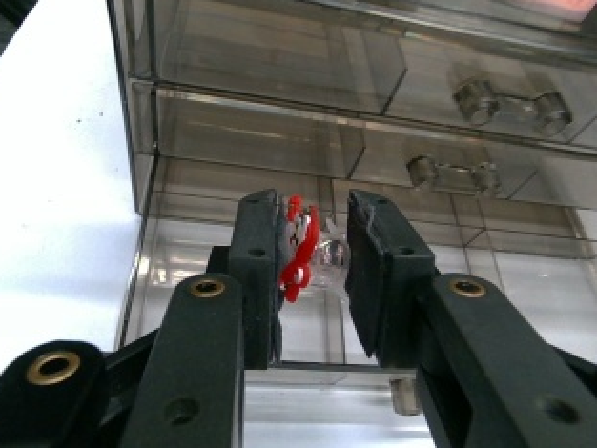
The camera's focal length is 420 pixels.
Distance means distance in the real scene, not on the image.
Tell me how far it is between pixel (565, 218) and pixel (256, 229). Don't use digits. two hundred thirteen millimetres
Tell me which of pixel (426, 29) and pixel (256, 229) is more distant from the lens. pixel (426, 29)
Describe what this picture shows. A black gripper holds a small red and clear object over an open compartment of a transparent plastic drawer organizer on a white surface.
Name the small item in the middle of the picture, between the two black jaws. a small red and clear object
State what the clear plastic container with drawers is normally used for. It is normally used for storing and organizing small items.
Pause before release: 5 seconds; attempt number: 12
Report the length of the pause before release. The pause before release is 5 seconds.
Judging by depth only, is the lowest drawer near (462, 262) nearer to the viewer than pixel (565, 218)? yes
